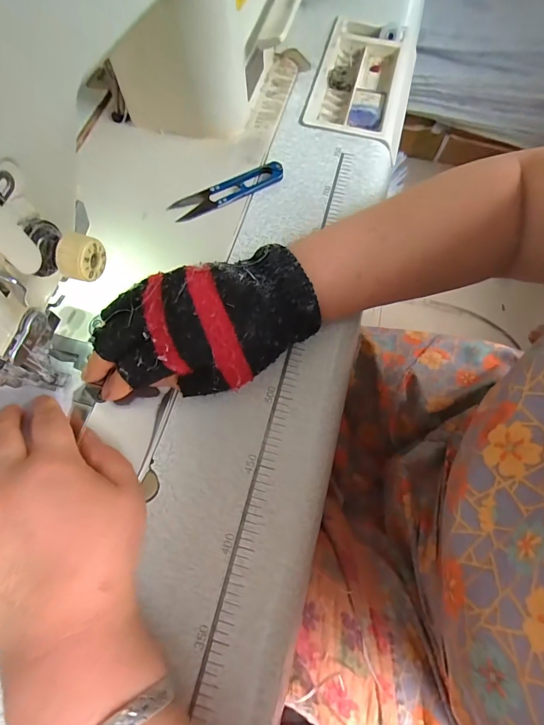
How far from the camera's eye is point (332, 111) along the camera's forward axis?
398mm

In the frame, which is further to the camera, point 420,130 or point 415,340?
point 420,130

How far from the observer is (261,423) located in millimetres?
260

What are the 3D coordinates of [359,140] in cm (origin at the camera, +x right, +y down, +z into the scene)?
(8.5, -21.6, 36.7)

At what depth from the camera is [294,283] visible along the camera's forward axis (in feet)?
0.782

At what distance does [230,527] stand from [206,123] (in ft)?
1.111

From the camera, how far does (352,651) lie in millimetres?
302

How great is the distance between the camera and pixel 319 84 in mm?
399

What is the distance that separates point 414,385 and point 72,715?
0.380 m

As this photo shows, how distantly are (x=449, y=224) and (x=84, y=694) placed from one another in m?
0.335

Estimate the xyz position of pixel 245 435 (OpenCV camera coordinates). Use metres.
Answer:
(-0.018, 0.050, 0.258)

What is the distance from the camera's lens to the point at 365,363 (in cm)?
44.7

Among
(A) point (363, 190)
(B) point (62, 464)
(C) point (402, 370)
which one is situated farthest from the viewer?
(C) point (402, 370)

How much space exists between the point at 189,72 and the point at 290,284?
8.25 inches

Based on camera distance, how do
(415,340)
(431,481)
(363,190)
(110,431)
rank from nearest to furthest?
(110,431) < (363,190) < (431,481) < (415,340)

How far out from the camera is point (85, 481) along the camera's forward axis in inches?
7.90

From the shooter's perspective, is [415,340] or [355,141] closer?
[355,141]

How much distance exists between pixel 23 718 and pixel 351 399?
0.378 metres

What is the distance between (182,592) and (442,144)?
158.4cm

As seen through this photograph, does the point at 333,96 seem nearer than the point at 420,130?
Yes

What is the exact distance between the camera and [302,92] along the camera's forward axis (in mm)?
393

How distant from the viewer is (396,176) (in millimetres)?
1092

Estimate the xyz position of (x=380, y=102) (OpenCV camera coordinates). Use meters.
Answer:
(0.114, -0.271, 0.394)
